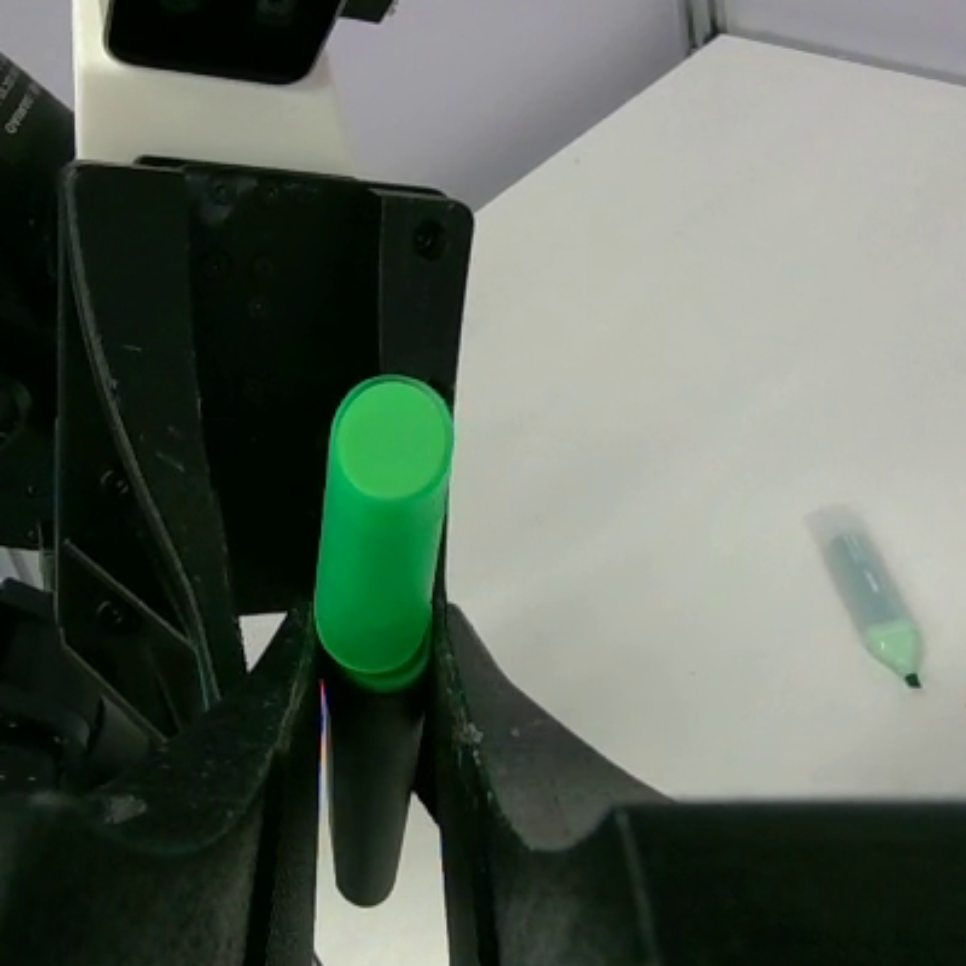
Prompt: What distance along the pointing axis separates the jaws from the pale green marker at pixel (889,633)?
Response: 15.2 centimeters

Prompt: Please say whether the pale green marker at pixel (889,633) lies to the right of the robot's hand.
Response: Yes

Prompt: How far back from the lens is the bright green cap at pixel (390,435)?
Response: 11.1 centimeters

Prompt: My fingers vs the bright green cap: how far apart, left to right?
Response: Right 0.2 centimeters

